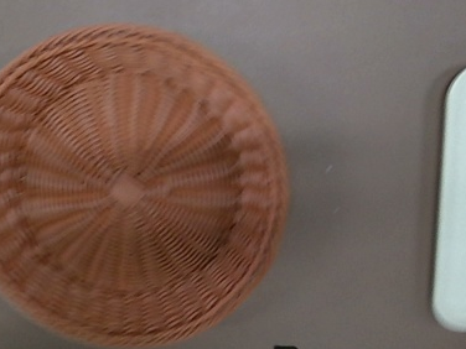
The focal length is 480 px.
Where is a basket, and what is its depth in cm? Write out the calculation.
Location: (124, 181)
Opposite edges: (122, 25), (122, 345)
Size in pixels = 345 - 25 = 320 px
Real size ≈ 28.9 cm
Distance = focal length · real size / size in pixels = 480 · 28.9 / 320 = 43.4 cm
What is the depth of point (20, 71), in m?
0.403
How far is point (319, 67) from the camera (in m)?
0.443
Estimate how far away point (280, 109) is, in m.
0.454
